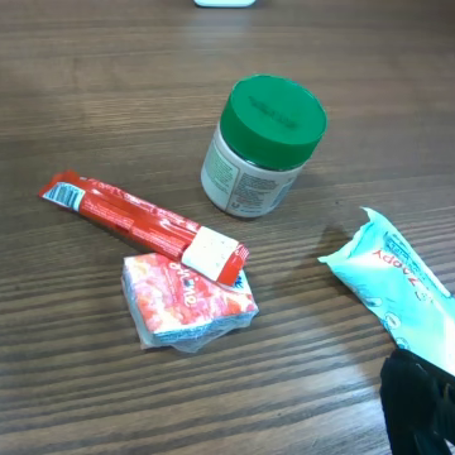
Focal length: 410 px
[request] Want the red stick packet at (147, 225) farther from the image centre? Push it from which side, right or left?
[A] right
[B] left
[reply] A
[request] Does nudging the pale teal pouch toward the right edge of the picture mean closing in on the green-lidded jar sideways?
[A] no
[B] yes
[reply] A
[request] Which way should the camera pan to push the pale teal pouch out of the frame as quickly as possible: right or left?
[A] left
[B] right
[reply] A
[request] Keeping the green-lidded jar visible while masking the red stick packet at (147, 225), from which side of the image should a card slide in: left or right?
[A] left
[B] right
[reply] A
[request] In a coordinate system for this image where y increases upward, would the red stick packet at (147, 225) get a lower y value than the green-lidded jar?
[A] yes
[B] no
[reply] A
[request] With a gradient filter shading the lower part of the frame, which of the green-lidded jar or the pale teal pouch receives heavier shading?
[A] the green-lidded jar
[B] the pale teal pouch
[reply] B
